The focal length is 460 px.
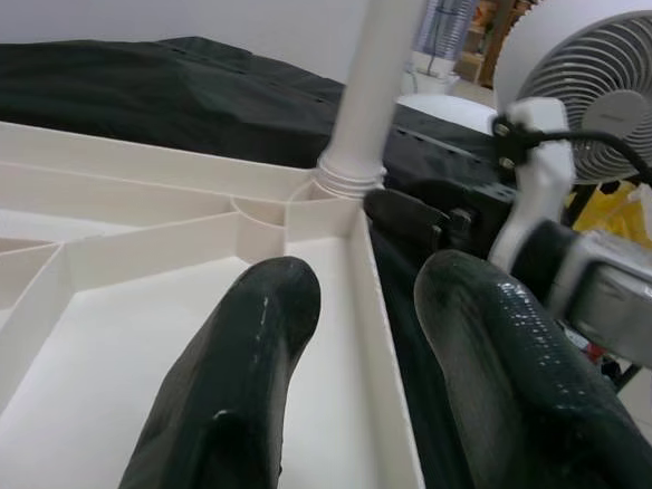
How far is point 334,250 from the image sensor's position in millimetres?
333

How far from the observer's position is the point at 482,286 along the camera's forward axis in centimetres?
7.5

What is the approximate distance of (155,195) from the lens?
304 mm

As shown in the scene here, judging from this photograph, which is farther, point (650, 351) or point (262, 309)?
point (650, 351)

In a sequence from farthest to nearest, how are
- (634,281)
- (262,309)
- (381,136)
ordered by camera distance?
(381,136) > (634,281) > (262,309)

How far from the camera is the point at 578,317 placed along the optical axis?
0.813ft

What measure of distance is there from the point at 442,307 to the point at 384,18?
24.6 cm

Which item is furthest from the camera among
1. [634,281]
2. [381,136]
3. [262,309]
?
[381,136]

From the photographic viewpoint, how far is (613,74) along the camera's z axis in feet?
1.46

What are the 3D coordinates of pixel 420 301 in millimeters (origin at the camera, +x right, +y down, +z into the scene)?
(22, 13, 103)

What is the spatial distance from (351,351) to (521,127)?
5.96 inches

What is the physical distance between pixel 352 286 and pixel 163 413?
24.4 centimetres

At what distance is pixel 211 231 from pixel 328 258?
0.09 metres

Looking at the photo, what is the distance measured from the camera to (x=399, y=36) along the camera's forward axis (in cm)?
28.4

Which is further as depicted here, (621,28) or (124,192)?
(621,28)

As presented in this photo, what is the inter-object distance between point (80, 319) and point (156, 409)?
0.20 m

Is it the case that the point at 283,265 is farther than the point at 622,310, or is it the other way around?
the point at 622,310

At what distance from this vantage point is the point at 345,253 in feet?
1.09

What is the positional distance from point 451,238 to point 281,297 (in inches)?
8.35

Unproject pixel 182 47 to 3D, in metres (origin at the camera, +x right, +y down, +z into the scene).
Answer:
(-0.215, -0.295, 0.674)

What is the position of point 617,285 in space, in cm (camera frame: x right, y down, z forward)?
(15.1, 2.1, 23.2)

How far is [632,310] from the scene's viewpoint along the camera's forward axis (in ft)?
0.76

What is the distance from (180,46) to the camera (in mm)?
672
